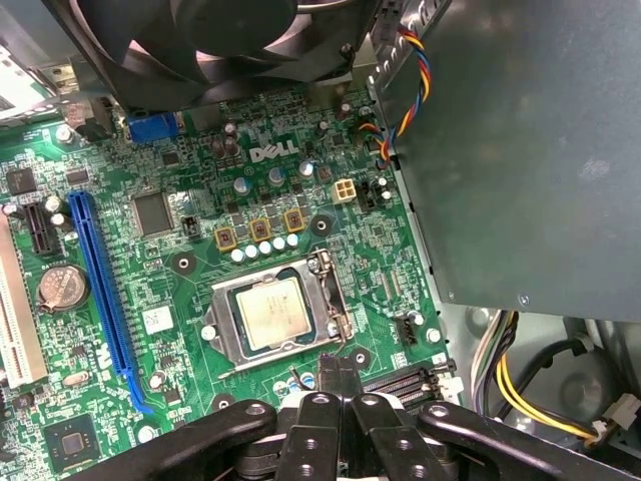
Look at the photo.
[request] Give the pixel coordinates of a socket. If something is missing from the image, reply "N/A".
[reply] (275, 313)
